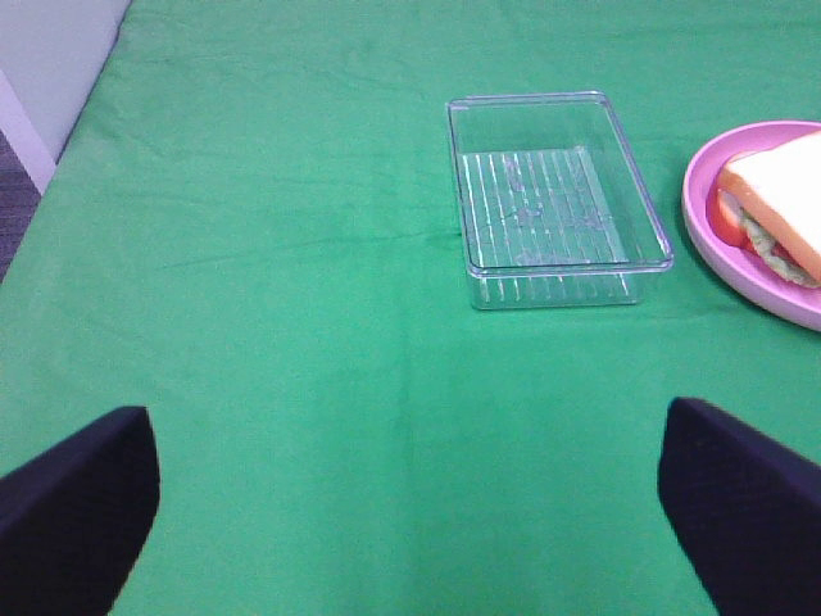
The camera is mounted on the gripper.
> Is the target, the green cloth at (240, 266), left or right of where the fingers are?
left
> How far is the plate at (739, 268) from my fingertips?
approx. 15.4 inches
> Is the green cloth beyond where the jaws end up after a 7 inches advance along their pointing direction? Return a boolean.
true
